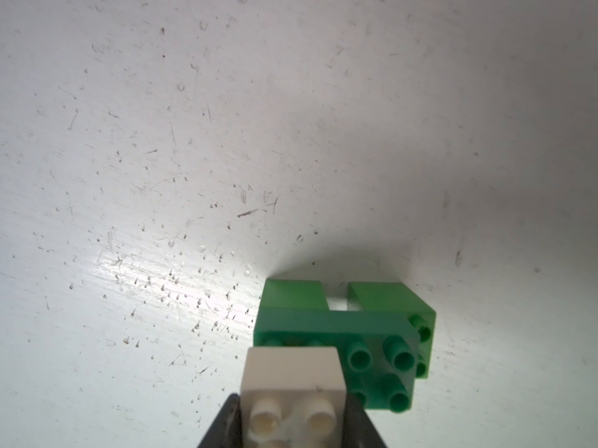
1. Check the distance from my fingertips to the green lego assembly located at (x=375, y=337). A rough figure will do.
0.04 m
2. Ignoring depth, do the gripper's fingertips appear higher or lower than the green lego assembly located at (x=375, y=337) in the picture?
lower
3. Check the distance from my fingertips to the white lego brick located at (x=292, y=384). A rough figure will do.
0.02 m
